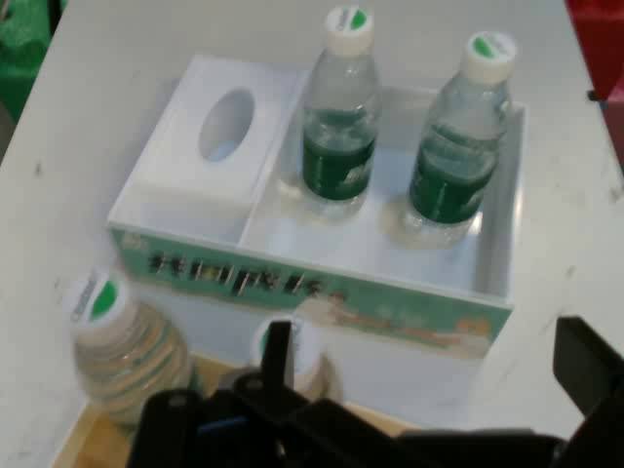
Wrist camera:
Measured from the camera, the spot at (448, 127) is 41.5 centimetres away.
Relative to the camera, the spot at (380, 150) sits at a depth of 58.7 centimetres.
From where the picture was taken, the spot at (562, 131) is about 59.7 centimetres away.
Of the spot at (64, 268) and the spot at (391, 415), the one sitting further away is the spot at (64, 268).
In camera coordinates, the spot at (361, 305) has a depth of 44.3 centimetres.
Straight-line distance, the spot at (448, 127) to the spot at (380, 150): 17.4 centimetres.
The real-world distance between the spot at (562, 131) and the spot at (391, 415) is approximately 34.4 centimetres.
